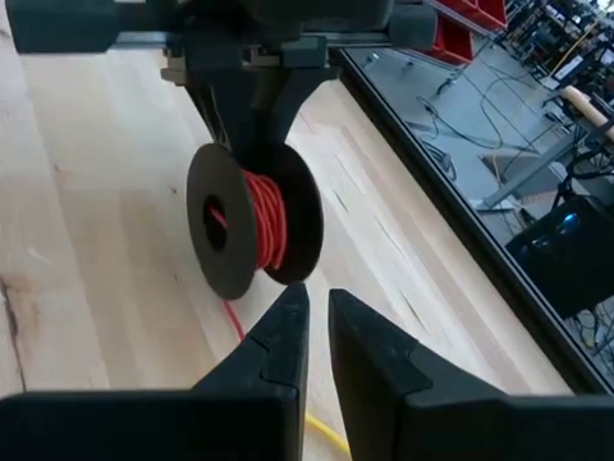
Measure how far the spot at column 287, row 51 and the spot at column 560, row 301 are from each other.
[A] 6.8m
[B] 2.4m
[C] 1.4m
[D] 4.0m
-> [B]
Between the spot at column 559, row 211 and the reel at pixel column 248, row 229, which is at greater depth?
[A] the reel at pixel column 248, row 229
[B] the spot at column 559, row 211
-> [B]
Taking depth into account, what's the distance between the reel at pixel column 248, row 229 and the spot at column 549, row 153?
[A] 2.6m
[B] 9.0m
[C] 1.4m
[D] 4.9m
-> [A]
Depth to the spot at column 403, row 35, please.
[A] 0.2m
[B] 0.3m
-> [A]
Is the spot at column 549, row 153 nearer the camera than the spot at column 287, row 51 is?
[A] No
[B] Yes
-> [A]
